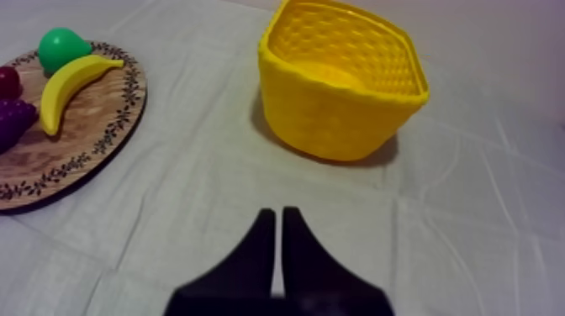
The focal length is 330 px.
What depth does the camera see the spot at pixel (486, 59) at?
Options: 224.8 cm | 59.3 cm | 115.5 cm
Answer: 59.3 cm
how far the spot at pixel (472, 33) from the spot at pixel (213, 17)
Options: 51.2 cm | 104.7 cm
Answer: 51.2 cm
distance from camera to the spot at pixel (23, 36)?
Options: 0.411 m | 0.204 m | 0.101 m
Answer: 0.411 m
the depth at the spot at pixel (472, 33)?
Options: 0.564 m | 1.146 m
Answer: 0.564 m
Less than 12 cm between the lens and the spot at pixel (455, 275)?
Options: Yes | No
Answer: No
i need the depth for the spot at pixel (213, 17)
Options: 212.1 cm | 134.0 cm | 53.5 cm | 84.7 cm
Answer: 53.5 cm
